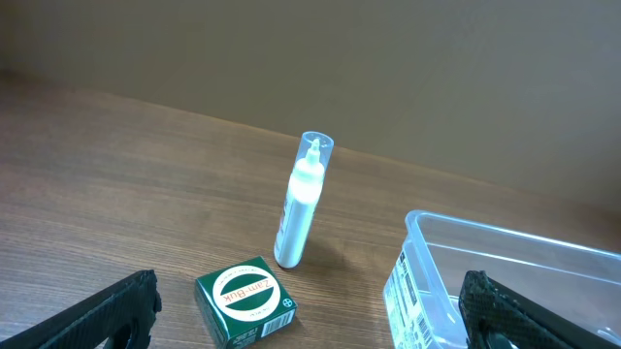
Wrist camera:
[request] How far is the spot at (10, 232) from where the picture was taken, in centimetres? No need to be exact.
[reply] 28 centimetres
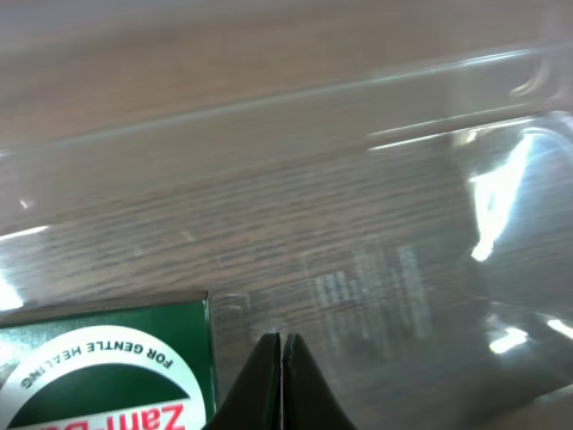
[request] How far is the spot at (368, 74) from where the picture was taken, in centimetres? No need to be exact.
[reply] 15 centimetres
